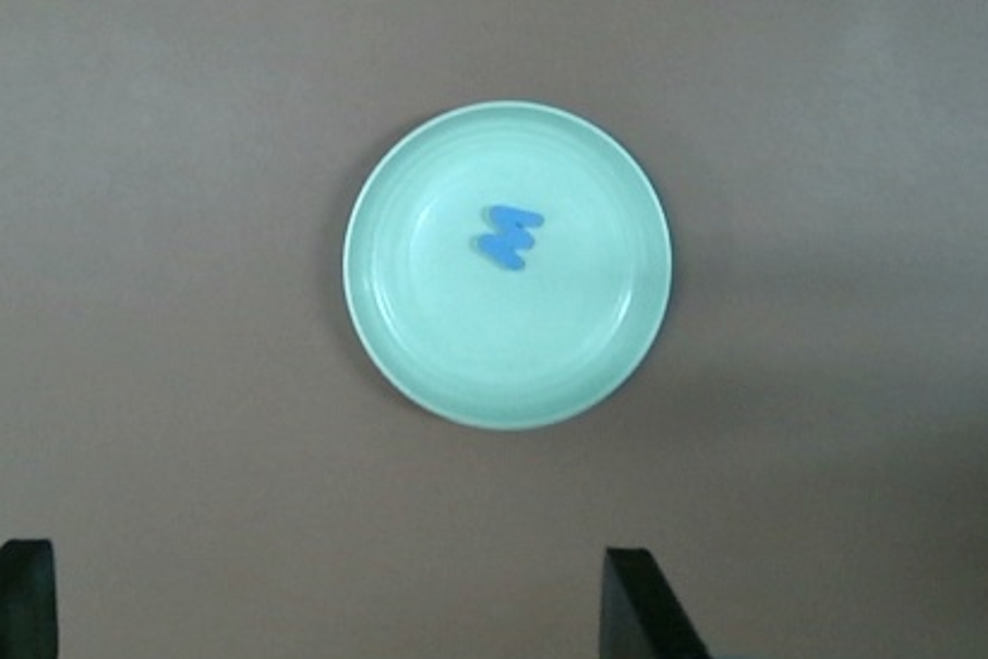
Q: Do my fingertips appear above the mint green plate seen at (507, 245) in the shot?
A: No.
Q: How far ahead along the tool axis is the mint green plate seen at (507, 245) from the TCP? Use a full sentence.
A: The along-axis distance from the fingertips to the mint green plate seen at (507, 245) works out to 42.2 cm.
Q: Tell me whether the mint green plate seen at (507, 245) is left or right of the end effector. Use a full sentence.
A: The side of the gripper that the mint green plate seen at (507, 245) is on is the right.
